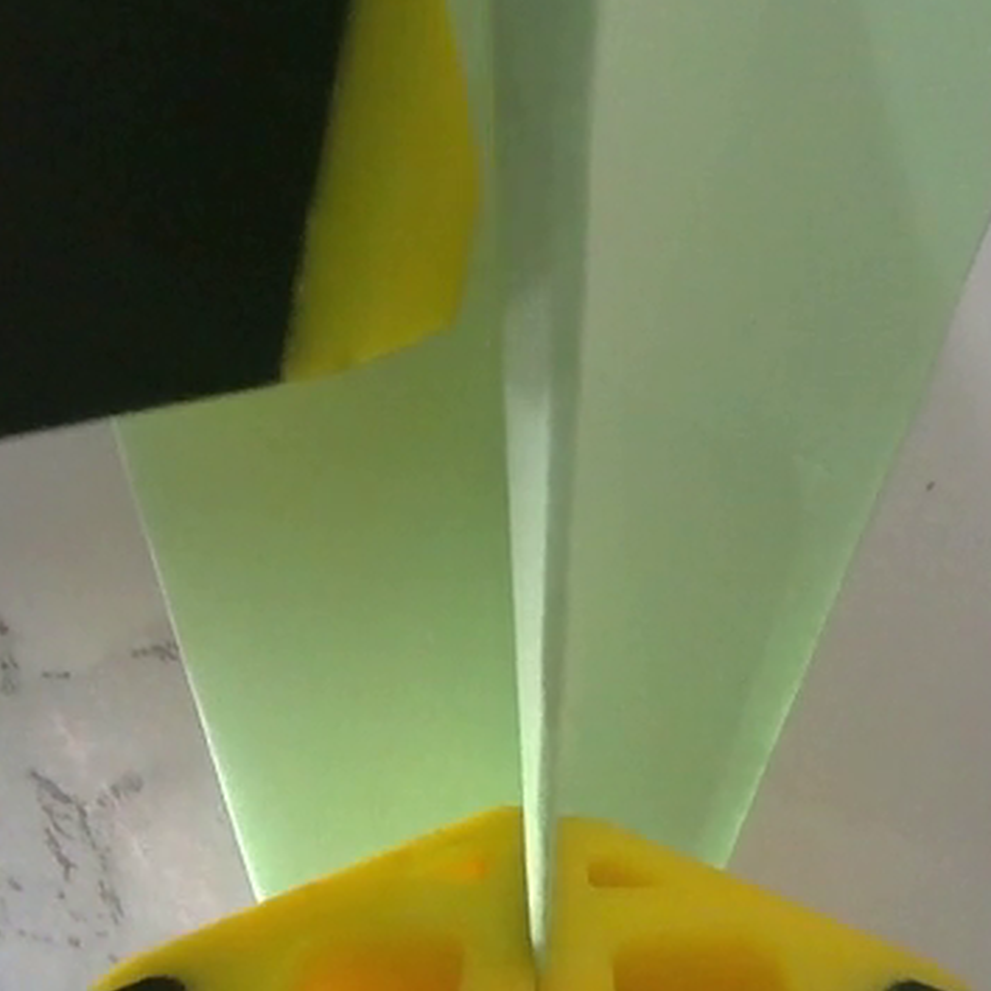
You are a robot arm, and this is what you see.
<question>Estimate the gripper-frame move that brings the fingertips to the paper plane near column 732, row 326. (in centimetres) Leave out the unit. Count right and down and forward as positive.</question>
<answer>+1.9, -3.6, +3.6</answer>
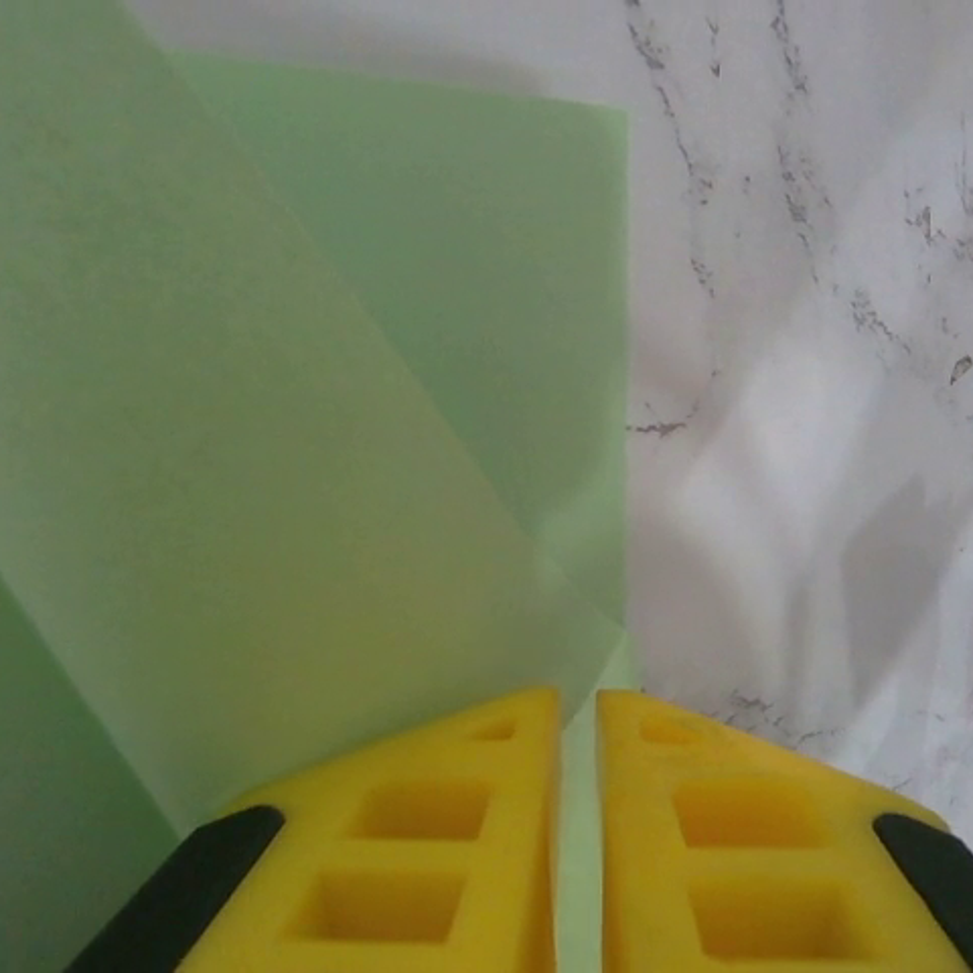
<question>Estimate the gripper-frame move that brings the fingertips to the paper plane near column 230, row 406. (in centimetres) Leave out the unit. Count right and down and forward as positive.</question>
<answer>-2.8, -4.7, -1.0</answer>
